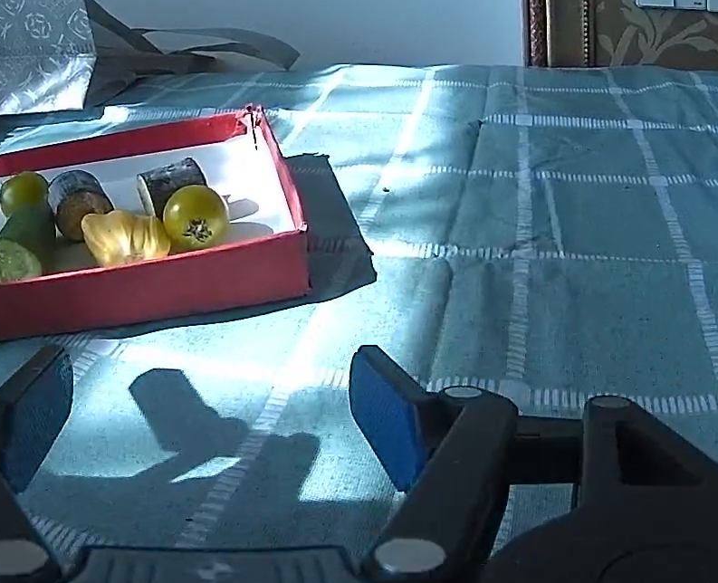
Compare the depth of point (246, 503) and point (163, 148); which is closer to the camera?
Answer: point (246, 503)
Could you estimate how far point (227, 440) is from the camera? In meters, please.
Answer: 0.24
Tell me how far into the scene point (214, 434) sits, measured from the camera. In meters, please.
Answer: 0.24
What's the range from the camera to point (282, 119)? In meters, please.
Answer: 0.55
